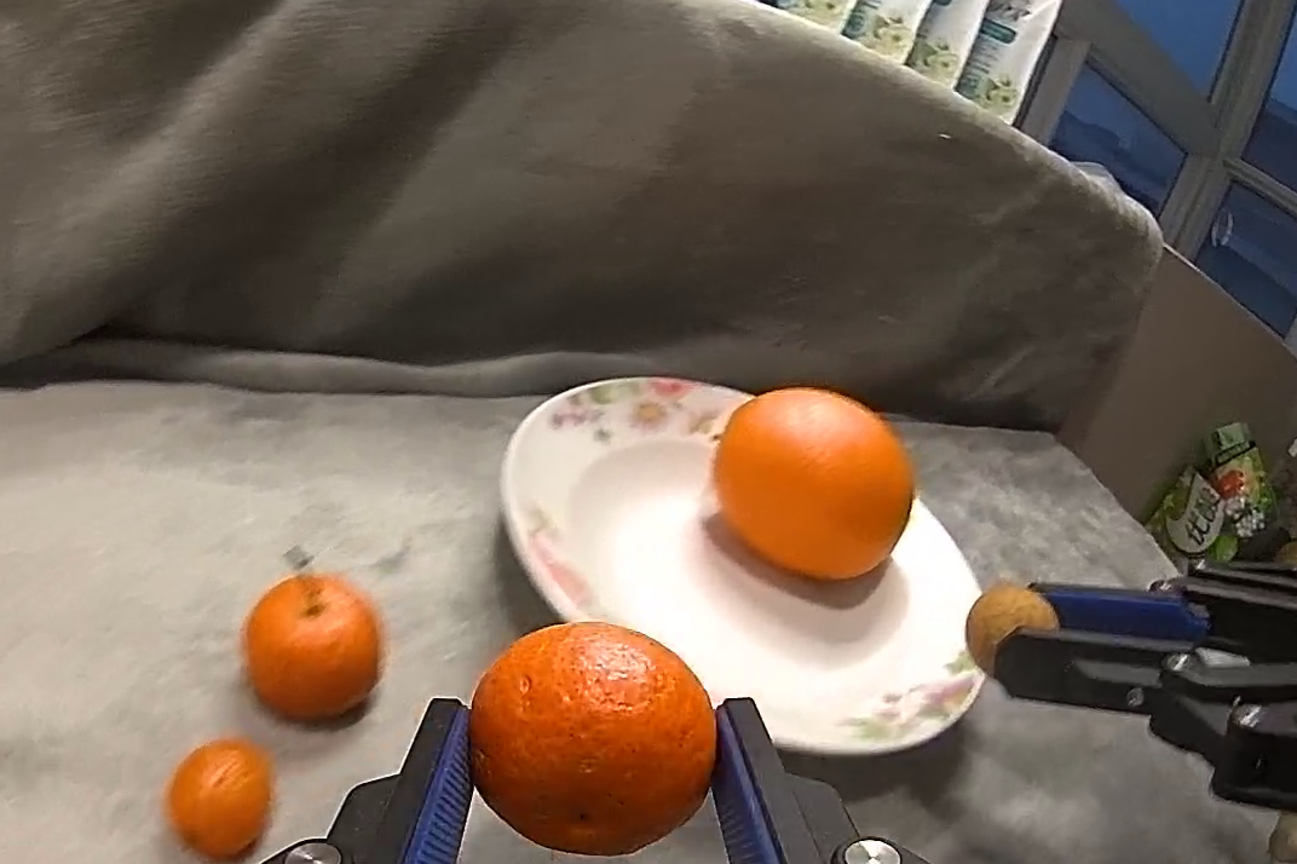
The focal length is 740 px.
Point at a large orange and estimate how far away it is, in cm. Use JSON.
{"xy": [591, 719], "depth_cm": 10.3}
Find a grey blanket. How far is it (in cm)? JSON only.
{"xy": [234, 97], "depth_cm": 19.8}
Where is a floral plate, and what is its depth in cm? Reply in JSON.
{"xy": [617, 534], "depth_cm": 25.5}
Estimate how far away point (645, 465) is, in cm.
28.1
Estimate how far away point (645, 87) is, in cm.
24.8
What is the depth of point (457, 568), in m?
0.23
